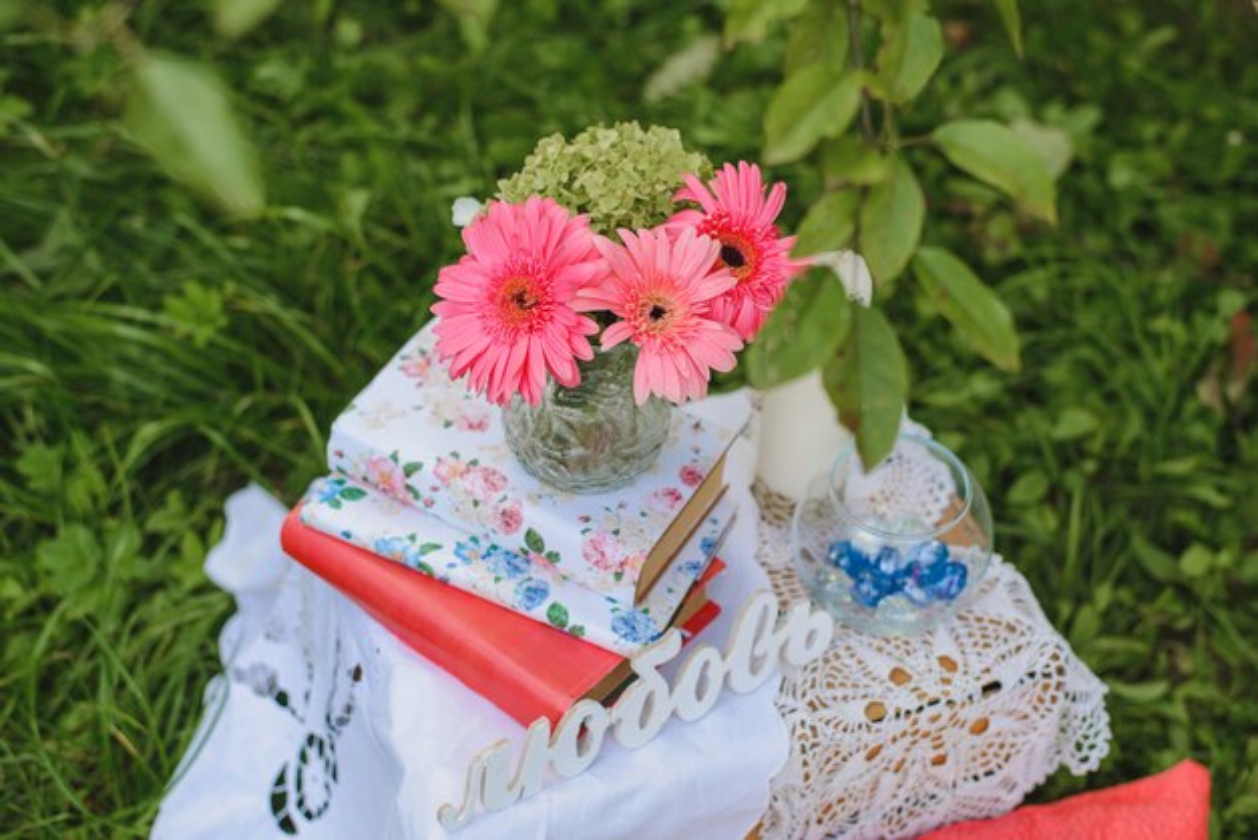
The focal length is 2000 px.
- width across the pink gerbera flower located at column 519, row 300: 9.3 centimetres
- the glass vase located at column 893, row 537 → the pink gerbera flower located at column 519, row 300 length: 27.0 centimetres
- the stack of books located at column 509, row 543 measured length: 21.5 centimetres
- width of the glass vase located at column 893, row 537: 11.0 centimetres
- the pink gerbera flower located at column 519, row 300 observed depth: 90.2 centimetres
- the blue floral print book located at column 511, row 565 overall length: 19.8 centimetres
